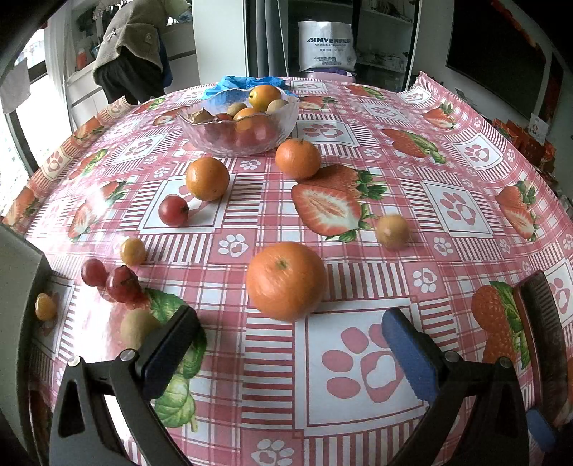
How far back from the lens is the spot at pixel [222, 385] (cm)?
9.2
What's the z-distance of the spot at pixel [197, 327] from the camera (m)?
0.106
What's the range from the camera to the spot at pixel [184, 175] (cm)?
19.2
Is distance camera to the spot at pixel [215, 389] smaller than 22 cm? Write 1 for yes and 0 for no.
1
